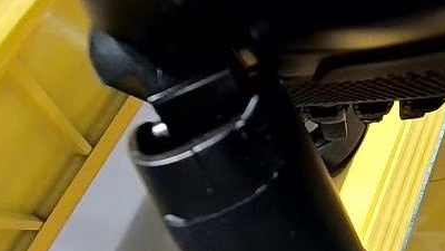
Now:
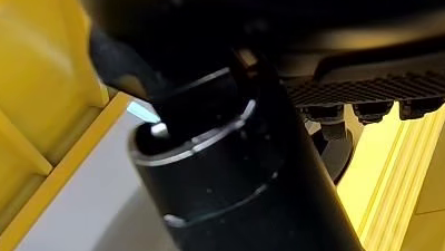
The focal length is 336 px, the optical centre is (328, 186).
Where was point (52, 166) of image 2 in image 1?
[92, 147]
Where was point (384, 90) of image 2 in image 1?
on the gripper
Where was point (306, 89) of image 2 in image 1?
on the gripper
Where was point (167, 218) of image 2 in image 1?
on the gripper
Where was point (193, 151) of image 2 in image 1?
on the gripper
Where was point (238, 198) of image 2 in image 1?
on the gripper
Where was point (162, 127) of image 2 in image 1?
on the gripper
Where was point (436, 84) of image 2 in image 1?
on the gripper
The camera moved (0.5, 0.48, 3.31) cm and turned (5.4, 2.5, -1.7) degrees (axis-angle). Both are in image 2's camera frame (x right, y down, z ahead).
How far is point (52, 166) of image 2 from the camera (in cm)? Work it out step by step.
Match in image 1: (92, 147)
Lens distortion: small
Without the rotation = (92, 147) rotated by (-5.4, -2.5, 1.7) degrees = (72, 171)
Parallax in x = 72 - 52 = 20 px
Pixels from centre = 72 - 328 = -256 px
Depth = (focal length × move right - pixels from centre × move ahead) / parallax = (336 × 0.5 - (-256) × 3.31) / 20 = (168 - (-847.36)) / 20 = 1015.36 / 20 = 50.8 cm
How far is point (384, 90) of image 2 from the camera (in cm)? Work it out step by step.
Match in image 1: it moves with the camera, so can't triangulate
Depth ≈ 7.2 cm
